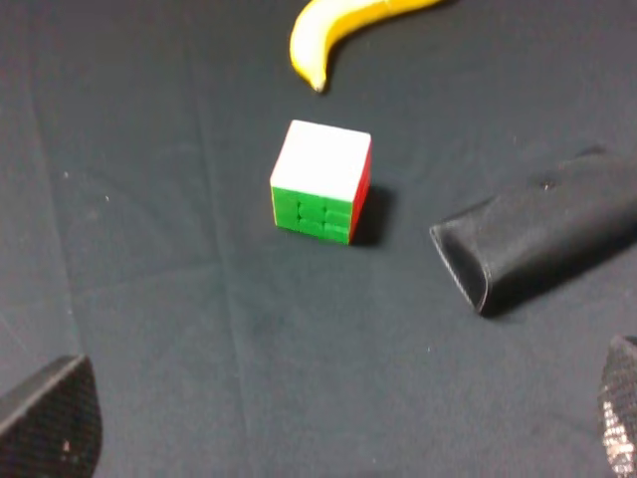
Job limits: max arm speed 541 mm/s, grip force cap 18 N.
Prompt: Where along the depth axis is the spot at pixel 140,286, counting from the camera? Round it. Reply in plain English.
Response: Close to 41 cm.

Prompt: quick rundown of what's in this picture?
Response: A puzzle cube with white, green and red faces sits on a dark cloth with part of a yellow banana above it, a black pouch-like item to the right, and dark gripper fingers at the lower corners.

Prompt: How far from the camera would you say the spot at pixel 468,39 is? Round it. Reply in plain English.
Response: Its depth is about 54 cm.

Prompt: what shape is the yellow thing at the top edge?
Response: Long and curved, tapering at the end

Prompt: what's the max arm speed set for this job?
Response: The max arm speed is 541 mm/s.

